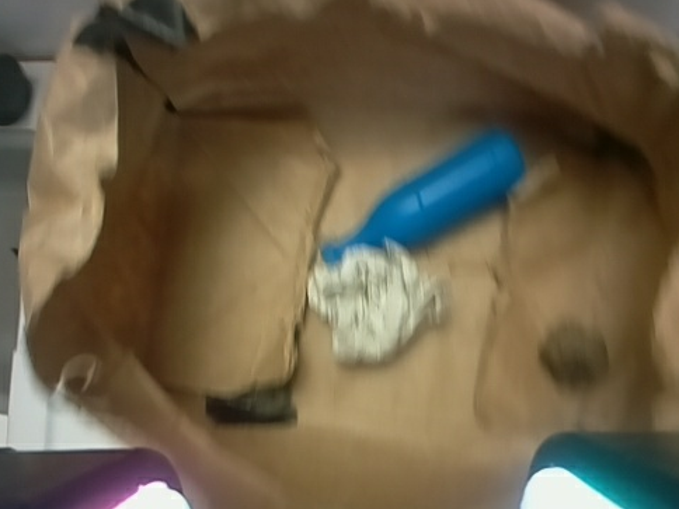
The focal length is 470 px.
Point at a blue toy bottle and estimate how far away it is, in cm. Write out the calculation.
Location: (472, 181)
Edge pixels: (407, 181), (440, 234)
Apparent span = sqrt((440 - 407)**2 + (234 - 181)**2) = 62 px
Real span ~ 3.2 cm
Depth = focal length * real span / apparent span = 470 * 3.2 / 62 = 24.3 cm
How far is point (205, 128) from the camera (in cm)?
26.5
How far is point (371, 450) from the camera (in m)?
0.253
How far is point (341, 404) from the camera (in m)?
0.258
